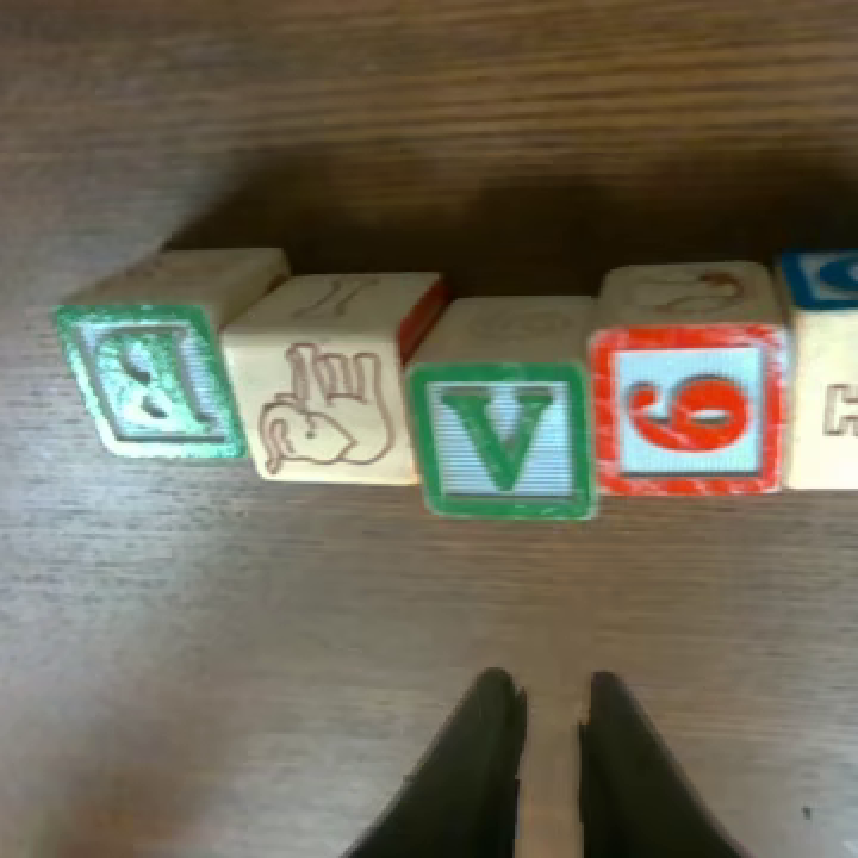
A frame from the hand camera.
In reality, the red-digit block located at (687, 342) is 0.029 metres wide.
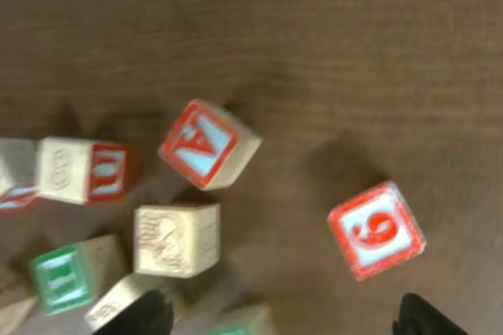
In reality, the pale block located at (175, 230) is 0.041 metres wide.
